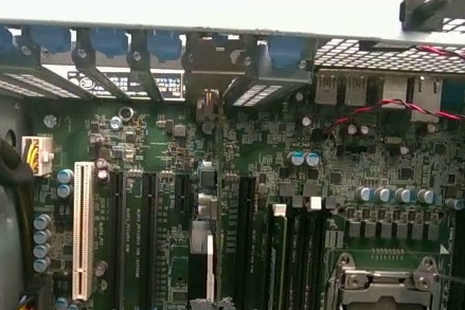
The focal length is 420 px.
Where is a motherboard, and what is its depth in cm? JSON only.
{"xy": [298, 210], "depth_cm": 25.6}
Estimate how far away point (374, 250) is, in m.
0.272
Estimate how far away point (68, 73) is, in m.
0.184
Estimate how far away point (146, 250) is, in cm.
26.9
